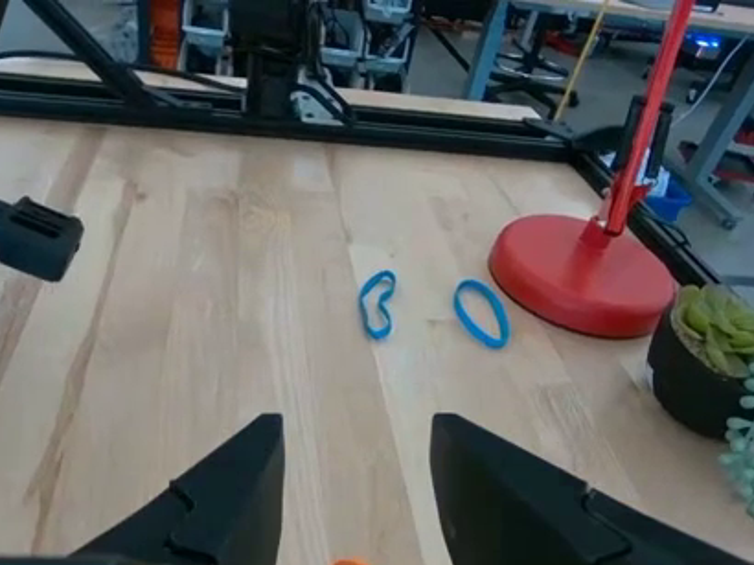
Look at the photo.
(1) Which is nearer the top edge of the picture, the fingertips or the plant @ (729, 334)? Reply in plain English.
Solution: The plant @ (729, 334) is nearer the top of the picture than the fingertips.
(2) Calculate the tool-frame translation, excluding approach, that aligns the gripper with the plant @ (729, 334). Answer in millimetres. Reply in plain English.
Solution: Move the gripper 246mm right and 67mm down.
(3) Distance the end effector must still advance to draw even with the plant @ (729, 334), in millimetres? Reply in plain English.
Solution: 233mm in the pointing direction.
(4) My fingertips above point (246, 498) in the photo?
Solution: Yes.
